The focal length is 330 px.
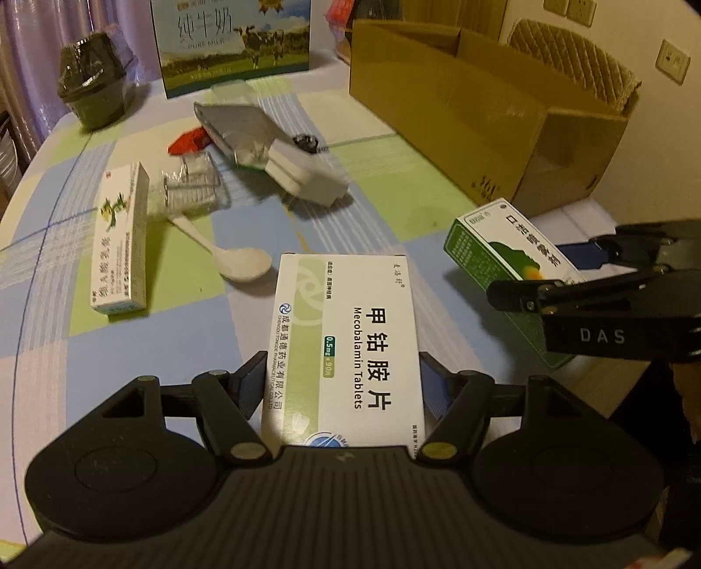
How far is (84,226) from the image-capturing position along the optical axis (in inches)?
10.52

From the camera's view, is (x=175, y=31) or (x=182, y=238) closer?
(x=182, y=238)

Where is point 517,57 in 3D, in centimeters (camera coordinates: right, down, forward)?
(25.6, -33.1, 35.3)

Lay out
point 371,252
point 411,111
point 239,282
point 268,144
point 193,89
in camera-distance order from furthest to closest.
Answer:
point 193,89
point 411,111
point 268,144
point 371,252
point 239,282

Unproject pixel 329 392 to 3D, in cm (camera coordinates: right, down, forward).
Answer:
(-0.7, 4.7, 13.2)

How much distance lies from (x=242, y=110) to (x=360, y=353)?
308 mm

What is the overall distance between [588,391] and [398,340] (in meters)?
0.175

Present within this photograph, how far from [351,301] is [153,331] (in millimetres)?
151

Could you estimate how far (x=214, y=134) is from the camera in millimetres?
283

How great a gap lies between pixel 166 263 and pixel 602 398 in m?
0.368

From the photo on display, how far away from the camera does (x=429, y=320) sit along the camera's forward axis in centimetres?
22.5

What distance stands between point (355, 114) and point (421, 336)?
1.108ft

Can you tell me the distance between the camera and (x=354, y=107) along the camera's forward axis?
0.431 meters

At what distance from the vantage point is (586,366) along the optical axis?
0.200 metres

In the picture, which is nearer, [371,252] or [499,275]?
[499,275]

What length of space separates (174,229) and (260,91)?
33.0cm

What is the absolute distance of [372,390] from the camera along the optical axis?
0.438 ft

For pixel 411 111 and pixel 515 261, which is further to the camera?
pixel 411 111

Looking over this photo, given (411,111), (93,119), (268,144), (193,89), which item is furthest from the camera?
(193,89)

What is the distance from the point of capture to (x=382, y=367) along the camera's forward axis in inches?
5.49

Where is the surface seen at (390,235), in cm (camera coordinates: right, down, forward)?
(3.9, -3.8, 27.6)

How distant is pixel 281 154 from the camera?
260 millimetres

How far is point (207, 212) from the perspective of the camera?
0.932 feet
